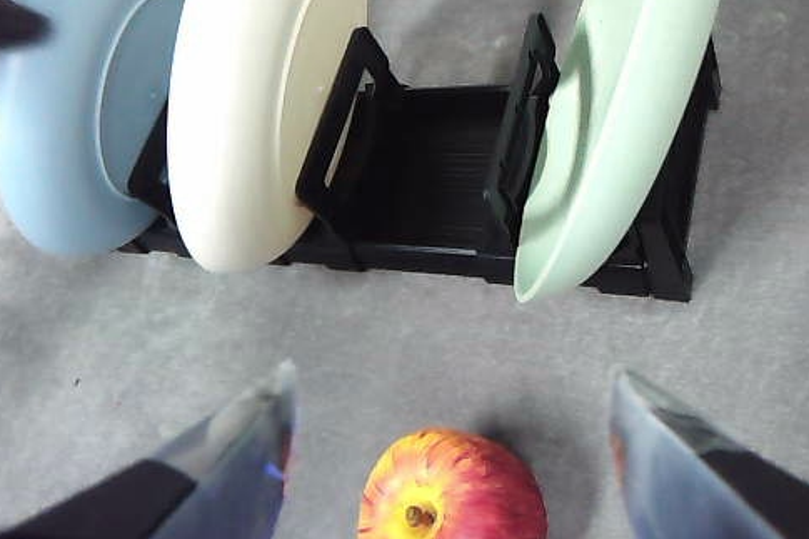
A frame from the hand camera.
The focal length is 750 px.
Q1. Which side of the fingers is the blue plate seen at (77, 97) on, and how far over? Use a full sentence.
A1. The horizontal offset in the image from the tool tip to the blue plate seen at (77, 97) is 17.7 centimetres left.

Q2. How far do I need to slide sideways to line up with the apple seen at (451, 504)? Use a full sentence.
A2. Compared with the fingertips, the apple seen at (451, 504) sits off to the side by 0.1 centimetres left.

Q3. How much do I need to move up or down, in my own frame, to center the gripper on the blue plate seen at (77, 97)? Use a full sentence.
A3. Aligning the fingers with the blue plate seen at (77, 97), as seen in the wrist camera, takes a vertical move of 0.8 centimetres up.

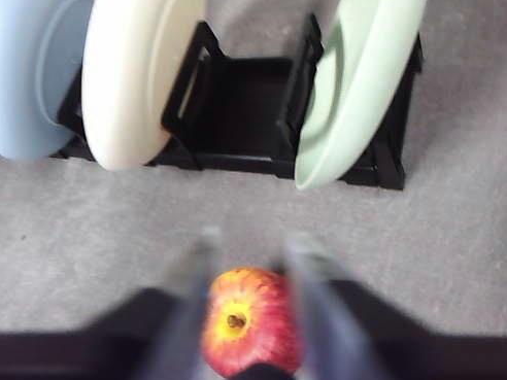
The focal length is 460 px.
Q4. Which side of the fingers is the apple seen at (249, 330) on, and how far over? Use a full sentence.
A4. The horizontal offset in the image from the tool tip to the apple seen at (249, 330) is 0.2 centimetres left.

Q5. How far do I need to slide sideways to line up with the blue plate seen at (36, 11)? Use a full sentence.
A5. Compared with the fingertips, the blue plate seen at (36, 11) sits off to the side by 16.6 centimetres left.

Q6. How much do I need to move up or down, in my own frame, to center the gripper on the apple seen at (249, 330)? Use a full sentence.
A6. Aligning the fingers with the apple seen at (249, 330), as seen in the wrist camera, takes a vertical move of 12.3 centimetres down.

